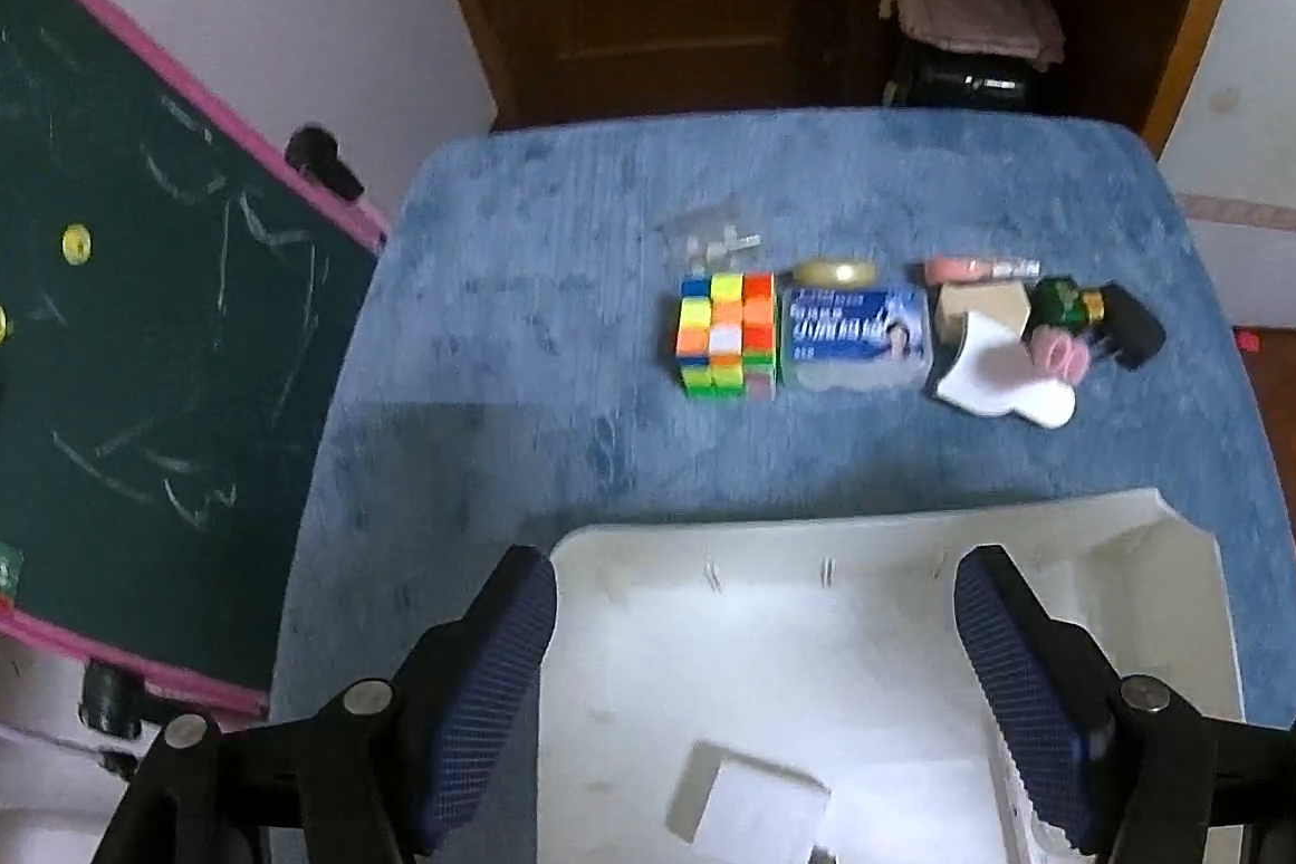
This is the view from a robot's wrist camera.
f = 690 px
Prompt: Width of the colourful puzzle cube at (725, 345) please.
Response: about 5.3 cm

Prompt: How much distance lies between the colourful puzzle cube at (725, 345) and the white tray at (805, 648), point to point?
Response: about 16.2 cm

